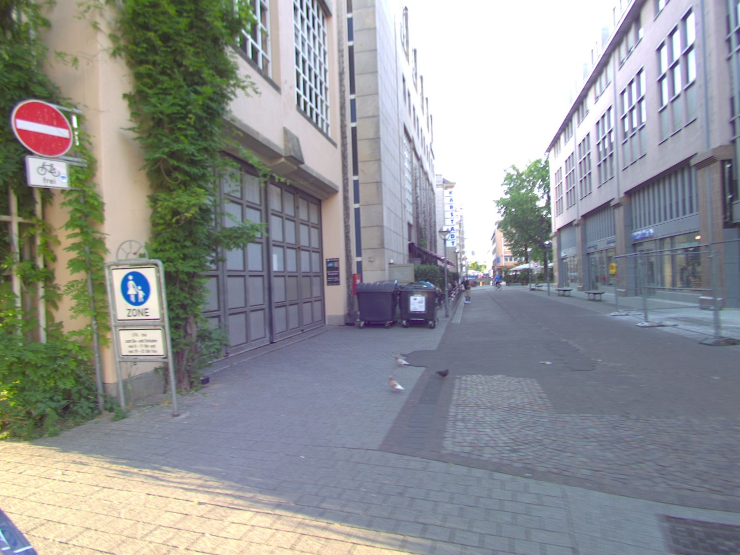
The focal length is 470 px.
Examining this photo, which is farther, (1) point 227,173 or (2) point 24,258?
(1) point 227,173

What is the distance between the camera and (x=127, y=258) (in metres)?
5.72

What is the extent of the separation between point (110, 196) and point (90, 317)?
4.66ft

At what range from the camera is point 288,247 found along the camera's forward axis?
42.6 feet

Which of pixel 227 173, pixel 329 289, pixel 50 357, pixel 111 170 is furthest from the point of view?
pixel 329 289

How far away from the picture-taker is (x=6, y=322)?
17.2 feet

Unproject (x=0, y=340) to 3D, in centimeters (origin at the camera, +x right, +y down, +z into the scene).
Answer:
(-402, 66, 497)

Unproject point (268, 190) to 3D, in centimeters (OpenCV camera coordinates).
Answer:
(-257, -213, 1176)

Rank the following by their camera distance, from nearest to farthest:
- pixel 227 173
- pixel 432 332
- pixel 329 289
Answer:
1. pixel 227 173
2. pixel 432 332
3. pixel 329 289

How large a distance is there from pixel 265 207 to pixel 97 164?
616 cm

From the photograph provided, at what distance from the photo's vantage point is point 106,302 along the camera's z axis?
5.42 m

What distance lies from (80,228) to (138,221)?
0.74 meters

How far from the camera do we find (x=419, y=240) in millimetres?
28009

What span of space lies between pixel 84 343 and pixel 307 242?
9381mm

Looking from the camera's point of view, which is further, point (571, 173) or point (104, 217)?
point (571, 173)

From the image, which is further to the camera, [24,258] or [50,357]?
[24,258]

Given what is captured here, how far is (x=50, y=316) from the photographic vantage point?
5807 mm

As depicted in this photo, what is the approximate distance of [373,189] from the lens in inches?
685

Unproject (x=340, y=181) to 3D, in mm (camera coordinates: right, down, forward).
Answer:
(-1020, -3228, 16109)

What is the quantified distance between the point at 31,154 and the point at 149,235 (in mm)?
1634

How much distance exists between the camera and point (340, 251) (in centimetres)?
1579

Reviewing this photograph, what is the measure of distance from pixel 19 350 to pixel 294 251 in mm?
8969

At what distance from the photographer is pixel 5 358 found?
4850 mm
